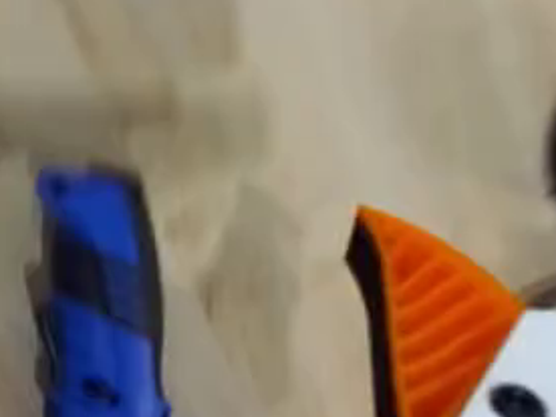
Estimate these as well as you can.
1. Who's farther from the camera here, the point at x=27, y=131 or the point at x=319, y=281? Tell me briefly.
The point at x=319, y=281 sits farther back.
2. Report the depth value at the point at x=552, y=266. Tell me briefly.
Roughly 43.5 cm from the viewpoint.
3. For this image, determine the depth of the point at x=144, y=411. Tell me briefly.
It's 30.4 cm away.
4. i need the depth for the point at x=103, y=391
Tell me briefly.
29.6 cm or so.
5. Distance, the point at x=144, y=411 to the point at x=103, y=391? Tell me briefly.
They're about 2.0 cm apart.
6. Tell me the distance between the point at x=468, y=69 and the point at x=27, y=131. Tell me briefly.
Looks like 21.9 cm.
